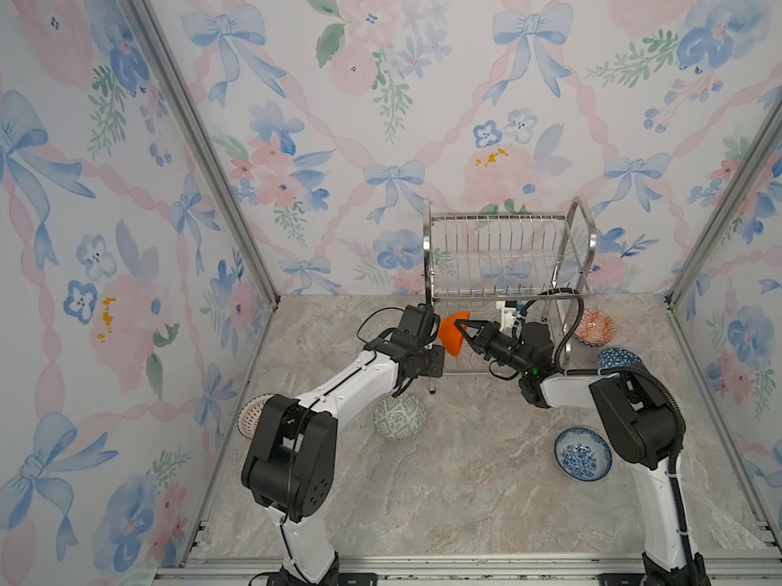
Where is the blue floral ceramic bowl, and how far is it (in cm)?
(581, 454), 91.5 cm
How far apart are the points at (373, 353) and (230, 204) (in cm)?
62.3
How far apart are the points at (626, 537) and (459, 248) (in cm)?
78.5
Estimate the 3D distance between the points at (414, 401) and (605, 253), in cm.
65.3
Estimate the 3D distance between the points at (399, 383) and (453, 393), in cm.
36.4
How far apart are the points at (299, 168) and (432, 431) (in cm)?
67.2
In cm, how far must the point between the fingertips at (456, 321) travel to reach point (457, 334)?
3.2
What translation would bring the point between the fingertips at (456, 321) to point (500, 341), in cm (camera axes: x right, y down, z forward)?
9.3, 4.4, -6.2
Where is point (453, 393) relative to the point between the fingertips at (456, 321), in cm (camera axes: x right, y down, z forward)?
-0.7, 17.2, 7.7
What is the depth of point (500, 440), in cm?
94.9
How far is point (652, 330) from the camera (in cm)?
115.2
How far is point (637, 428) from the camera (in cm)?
58.7
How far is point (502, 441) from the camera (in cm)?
94.7
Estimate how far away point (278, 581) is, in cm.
76.8
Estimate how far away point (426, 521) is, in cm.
84.4
